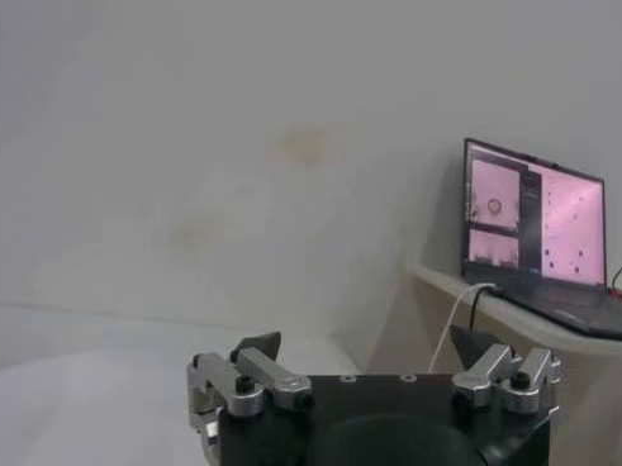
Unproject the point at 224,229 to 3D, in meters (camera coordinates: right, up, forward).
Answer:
(-0.137, 0.005, 0.691)

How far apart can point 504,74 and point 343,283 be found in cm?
51.3

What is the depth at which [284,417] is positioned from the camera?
5.60 inches

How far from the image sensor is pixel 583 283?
763 mm

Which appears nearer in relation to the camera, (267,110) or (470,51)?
(267,110)

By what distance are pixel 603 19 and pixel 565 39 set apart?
0.112 meters

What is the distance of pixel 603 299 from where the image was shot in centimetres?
66.8

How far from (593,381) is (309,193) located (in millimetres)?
813

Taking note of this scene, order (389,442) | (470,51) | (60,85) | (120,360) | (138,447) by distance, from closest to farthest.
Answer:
(389,442)
(138,447)
(120,360)
(60,85)
(470,51)

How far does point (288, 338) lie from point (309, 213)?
0.217 metres

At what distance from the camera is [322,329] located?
0.753m

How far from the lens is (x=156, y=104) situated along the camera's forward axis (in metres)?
0.645

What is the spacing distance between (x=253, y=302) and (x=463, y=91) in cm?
54.4

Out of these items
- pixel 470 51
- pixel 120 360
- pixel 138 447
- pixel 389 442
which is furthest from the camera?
pixel 470 51

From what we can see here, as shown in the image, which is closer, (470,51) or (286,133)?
(286,133)

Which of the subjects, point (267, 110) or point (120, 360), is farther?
point (267, 110)

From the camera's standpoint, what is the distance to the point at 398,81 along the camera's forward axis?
733 millimetres

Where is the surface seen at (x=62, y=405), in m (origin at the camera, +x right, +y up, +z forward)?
(-0.231, -0.162, 0.406)

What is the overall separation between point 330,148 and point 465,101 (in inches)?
11.23

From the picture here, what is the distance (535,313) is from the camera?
1.690 feet

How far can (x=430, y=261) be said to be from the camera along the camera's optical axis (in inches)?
31.31

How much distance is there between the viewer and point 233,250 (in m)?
0.698

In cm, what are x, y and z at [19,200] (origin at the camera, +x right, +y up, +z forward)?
(-40.4, 4.5, 61.8)
